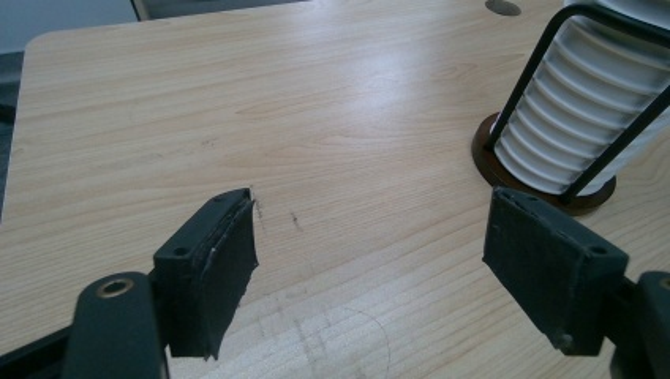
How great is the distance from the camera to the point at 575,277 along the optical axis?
6.9cm

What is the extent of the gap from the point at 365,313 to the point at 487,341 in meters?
0.068

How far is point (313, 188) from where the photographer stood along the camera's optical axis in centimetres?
24.6

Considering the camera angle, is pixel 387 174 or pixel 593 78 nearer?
pixel 593 78

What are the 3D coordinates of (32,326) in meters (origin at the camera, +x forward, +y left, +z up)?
(0.177, 0.157, -0.071)

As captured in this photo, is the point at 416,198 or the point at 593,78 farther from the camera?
the point at 416,198

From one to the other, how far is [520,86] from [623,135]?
0.063 meters

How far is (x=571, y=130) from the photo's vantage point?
0.206 meters

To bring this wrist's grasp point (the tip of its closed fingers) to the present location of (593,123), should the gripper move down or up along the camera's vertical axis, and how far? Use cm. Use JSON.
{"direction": "up", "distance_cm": 4.6}

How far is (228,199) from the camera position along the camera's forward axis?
90mm

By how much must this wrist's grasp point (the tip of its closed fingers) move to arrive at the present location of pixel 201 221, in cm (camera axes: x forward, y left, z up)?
(-3.5, 4.0, 0.0)

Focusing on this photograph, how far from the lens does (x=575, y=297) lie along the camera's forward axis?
70mm

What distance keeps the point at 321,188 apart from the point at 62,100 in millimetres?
233

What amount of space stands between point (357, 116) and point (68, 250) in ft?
0.743

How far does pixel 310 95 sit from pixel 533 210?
25.5 cm

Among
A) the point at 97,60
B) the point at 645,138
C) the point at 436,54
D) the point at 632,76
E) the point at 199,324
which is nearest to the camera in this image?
the point at 199,324

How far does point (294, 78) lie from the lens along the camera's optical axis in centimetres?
32.5

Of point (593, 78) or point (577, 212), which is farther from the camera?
point (577, 212)

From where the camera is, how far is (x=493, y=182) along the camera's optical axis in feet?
0.842

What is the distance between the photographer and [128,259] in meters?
0.202

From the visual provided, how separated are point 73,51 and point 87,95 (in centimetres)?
7.7

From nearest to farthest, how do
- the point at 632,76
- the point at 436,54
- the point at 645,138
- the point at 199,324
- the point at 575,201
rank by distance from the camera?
the point at 199,324 < the point at 632,76 < the point at 645,138 < the point at 575,201 < the point at 436,54

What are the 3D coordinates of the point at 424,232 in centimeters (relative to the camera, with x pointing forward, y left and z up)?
(23.0, -6.0, -2.9)

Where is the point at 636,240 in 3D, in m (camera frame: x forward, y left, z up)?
(0.238, -0.210, -0.036)

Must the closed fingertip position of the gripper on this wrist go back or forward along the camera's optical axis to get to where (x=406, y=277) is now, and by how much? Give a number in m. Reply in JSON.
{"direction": "forward", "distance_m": 0.096}

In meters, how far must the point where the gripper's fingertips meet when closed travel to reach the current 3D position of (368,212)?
0.124

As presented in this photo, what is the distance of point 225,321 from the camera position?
3.09 inches
